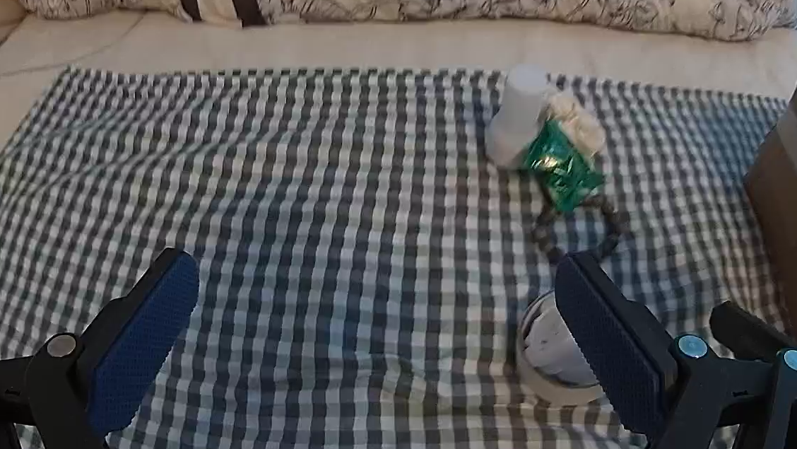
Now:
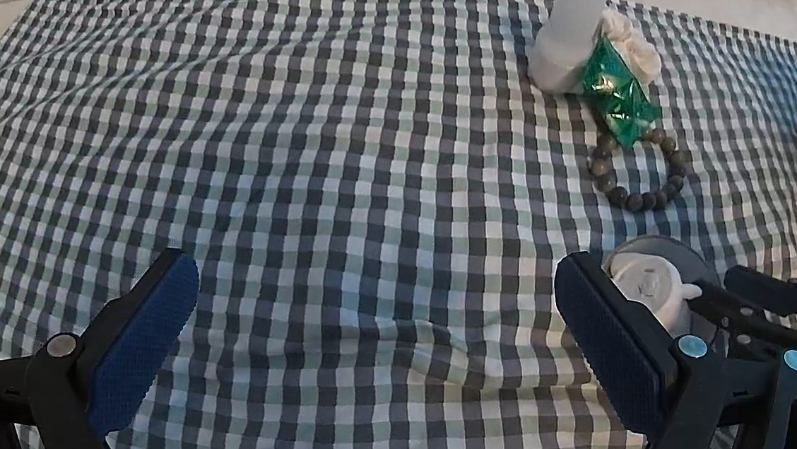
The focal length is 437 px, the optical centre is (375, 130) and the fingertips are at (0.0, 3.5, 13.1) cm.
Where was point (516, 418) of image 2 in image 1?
[465, 429]
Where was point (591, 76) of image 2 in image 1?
[535, 157]
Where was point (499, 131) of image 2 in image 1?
[458, 205]
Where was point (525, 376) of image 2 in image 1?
[469, 397]
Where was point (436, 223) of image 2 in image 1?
[403, 280]
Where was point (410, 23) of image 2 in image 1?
[387, 112]
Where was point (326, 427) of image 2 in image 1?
[318, 433]
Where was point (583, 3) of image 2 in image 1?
[524, 100]
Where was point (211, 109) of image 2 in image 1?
[224, 188]
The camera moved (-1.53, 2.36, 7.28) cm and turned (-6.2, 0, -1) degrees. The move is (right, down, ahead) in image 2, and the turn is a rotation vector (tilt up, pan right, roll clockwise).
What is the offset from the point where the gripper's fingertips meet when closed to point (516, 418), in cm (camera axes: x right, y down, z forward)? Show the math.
In image 1: (465, 429)
Lens distortion: too large to triangulate
Estimated depth ~ 17.3 cm
Right of the camera ~ 7.0 cm
Down from the camera ~ 14.2 cm
From the fingertips = (right, down, depth) - fingertips = (7.0, 14.2, 17.3) - (0.0, 3.5, 13.1) = (7.0, 10.7, 4.2) cm
Would closing now pinch that exact spot? no
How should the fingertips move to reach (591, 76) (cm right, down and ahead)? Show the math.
In image 1: (535, 157)
Lens distortion: too large to triangulate
Estimated depth ~ 26.4 cm
Right of the camera ~ 14.4 cm
Down from the camera ~ -3.6 cm
From the fingertips = (right, down, depth) - fingertips = (14.4, -3.6, 26.4) - (0.0, 3.5, 13.1) = (14.4, -7.1, 13.3) cm
Would closing now pinch that exact spot? no
